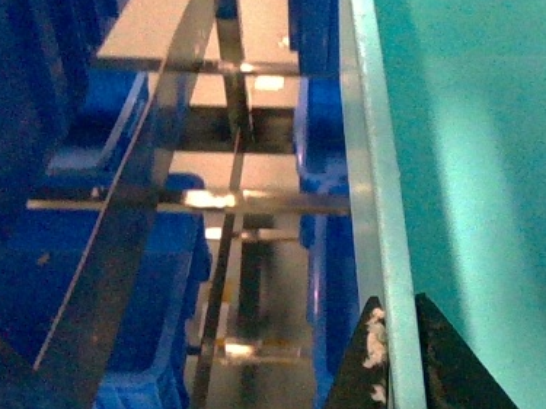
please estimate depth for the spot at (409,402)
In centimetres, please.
Depth: 7.5 centimetres.

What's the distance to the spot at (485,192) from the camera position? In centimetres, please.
The spot at (485,192) sits about 19.2 centimetres away.

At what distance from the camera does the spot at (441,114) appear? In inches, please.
Approximately 8.0 inches.

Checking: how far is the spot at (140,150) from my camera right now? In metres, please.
0.484 metres, roughly.

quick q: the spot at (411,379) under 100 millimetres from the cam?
yes

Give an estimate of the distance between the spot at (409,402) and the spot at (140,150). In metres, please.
They're about 0.432 metres apart.

